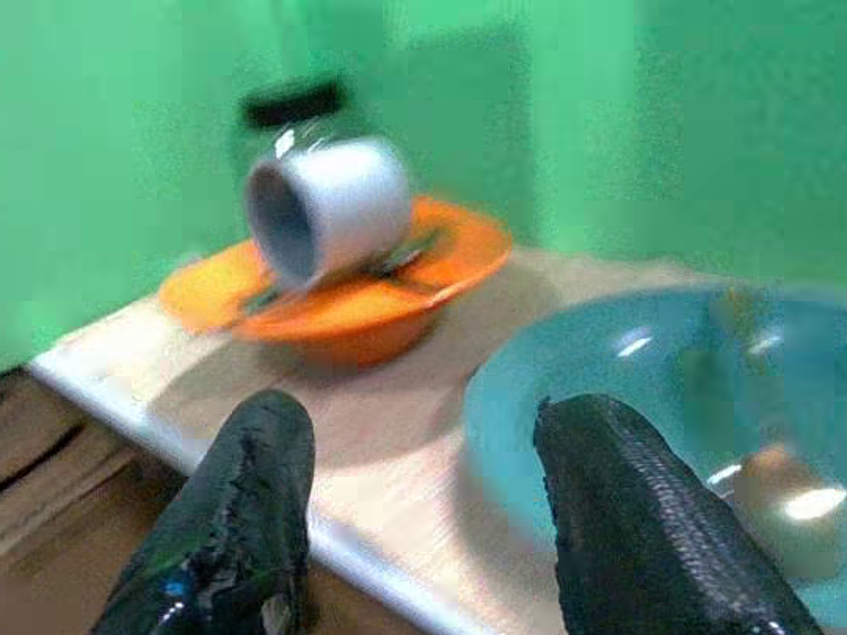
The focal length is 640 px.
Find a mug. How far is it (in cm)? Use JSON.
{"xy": [328, 207], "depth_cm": 33.8}
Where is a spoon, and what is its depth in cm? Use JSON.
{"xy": [770, 477], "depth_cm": 24.2}
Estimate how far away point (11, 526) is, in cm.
60.9
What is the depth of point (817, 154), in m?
0.339
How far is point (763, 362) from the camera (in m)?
0.305
